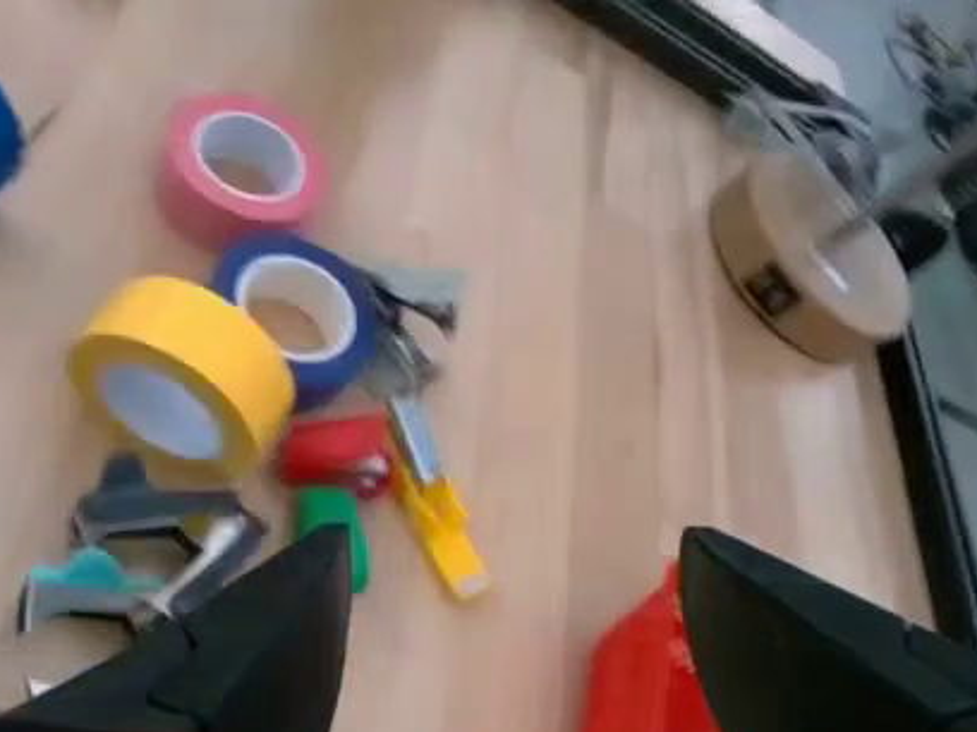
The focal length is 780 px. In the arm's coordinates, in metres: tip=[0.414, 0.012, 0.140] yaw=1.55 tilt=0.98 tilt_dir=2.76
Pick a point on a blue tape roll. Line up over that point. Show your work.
Blue tape roll: at (278, 266)
Where the gripper would land: (239, 725)
Offset right in the picture ~ -0.013 m (measured in the arm's xy plane; from this camera angle, the point appears right of the landing spot)
Offset up in the picture ~ 0.152 m
Picture right, in the arm's axes = (cos(yaw), sin(yaw)) = (cos(1.55), sin(1.55)) = (0.021, 1.000)
Picture up, in the arm's axes = (-sin(yaw), cos(yaw)) = (-1.000, 0.021)
Move = offset right * picture right + offset up * picture up = -0.013 * (0.021, 1.000) + 0.152 * (-1.000, 0.021) = (-0.152, -0.010) m
New position = tip + move = (0.414, 0.012) + (-0.152, -0.010) = (0.262, 0.002) m
Length of the move = sqrt((-0.152)**2 + (-0.010)**2) = 0.152 m
Lined up to begin with (within 0.02 m)? 0.152 >= 0.02, so no
